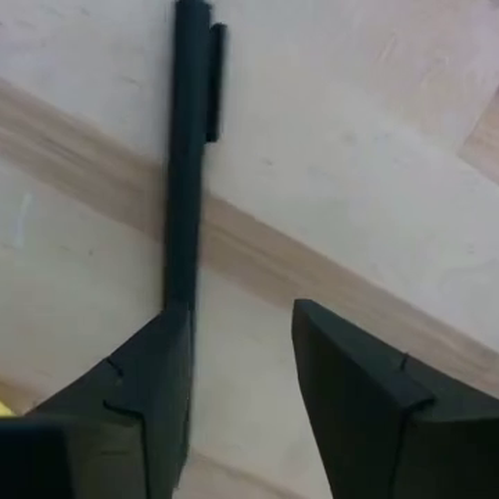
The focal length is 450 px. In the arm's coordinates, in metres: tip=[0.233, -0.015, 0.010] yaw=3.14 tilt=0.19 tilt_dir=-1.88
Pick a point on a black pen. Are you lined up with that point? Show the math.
Black pen: at (179, 283)
Where the gripper would land: (239, 297)
Gap right in the image ≈ -0.018 m
Gap up in the image ≈ 0.006 m
Image right, in the arm's axes = (cos(yaw), sin(yaw)) = (cos(3.14), sin(3.14)) = (-1.000, 0.002)
Image up, in the arm's axes = (-sin(yaw), cos(yaw)) = (-0.002, -1.000)
Move = gap right × image right + gap up × image up = -0.018 × (-1.000, 0.002) + 0.006 × (-0.002, -1.000) = (0.018, -0.006) m
Goal = tip + move = (0.233, -0.015) + (0.018, -0.006) = (0.251, -0.021) m
Length of the move = √(0.018² + (-0.006)²) = 0.019 m
Lined up (within 0.02 m)? 0.019 < 0.02, so yes
